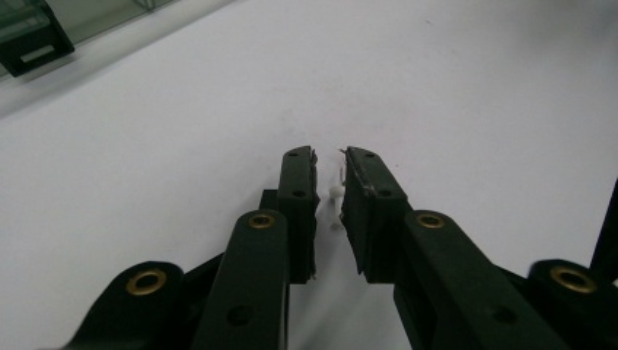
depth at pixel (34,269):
3.9 inches.
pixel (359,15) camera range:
7.5 inches.
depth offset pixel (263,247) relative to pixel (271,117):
-3.1 inches.
